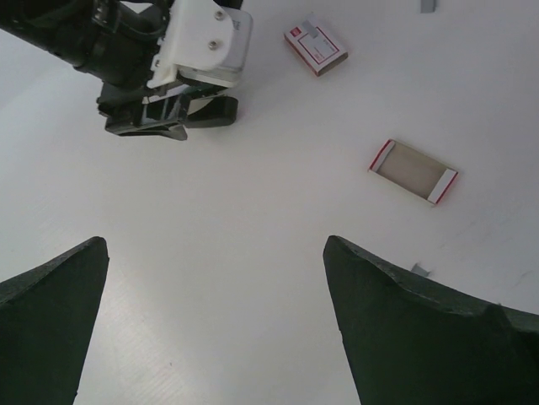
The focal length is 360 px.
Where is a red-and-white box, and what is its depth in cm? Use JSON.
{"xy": [309, 37], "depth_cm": 39.9}
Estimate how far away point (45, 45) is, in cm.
23.8
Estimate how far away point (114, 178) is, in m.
0.435
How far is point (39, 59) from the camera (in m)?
0.523
